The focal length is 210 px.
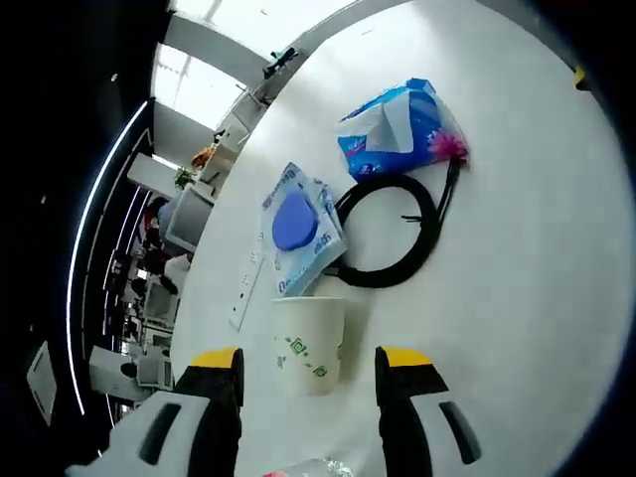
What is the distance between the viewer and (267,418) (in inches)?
8.88

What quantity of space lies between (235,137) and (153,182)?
2818mm

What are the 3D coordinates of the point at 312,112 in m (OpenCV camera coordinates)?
(-0.008, -0.369, 0.469)

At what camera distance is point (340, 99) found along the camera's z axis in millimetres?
395

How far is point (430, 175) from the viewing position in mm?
188

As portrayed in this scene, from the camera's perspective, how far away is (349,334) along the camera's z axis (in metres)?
0.198

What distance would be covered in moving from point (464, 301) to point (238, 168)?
2.946ft

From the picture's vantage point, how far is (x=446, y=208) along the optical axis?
167 mm

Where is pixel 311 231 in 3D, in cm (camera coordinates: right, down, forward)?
(-0.5, -2.5, 25.3)

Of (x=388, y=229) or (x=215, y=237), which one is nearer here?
(x=388, y=229)

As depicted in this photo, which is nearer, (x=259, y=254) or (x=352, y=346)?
(x=352, y=346)

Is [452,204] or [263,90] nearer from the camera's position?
[452,204]

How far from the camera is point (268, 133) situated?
688 mm

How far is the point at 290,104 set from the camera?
66.3cm

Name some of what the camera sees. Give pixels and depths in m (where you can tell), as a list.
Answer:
- white strip (244, 291): 0.372 m
- coiled black cable (389, 231)
- blue tissue pack (401, 129): 0.170 m
- paper cup (309, 344): 0.158 m
- clear packet (305, 265)

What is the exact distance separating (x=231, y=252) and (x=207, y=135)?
500.4cm

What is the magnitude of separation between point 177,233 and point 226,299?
1.186 meters

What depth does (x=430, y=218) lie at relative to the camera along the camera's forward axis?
16.8 centimetres
